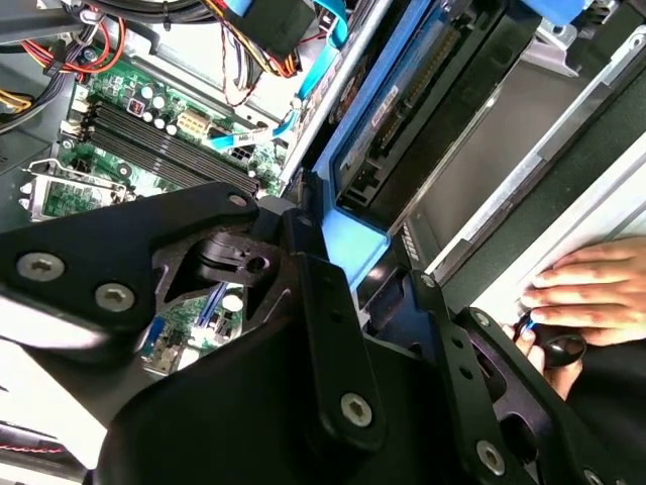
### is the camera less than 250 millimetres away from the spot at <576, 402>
Nope

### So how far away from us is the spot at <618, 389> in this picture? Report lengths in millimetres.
Depth: 504 millimetres.

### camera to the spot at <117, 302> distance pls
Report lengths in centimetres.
Roughly 6.5 centimetres from the viewpoint.

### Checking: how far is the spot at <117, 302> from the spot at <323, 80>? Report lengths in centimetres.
17.9 centimetres

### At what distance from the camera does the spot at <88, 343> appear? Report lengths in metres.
Looks like 0.061 metres.

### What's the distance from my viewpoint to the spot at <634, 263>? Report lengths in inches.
13.8 inches.

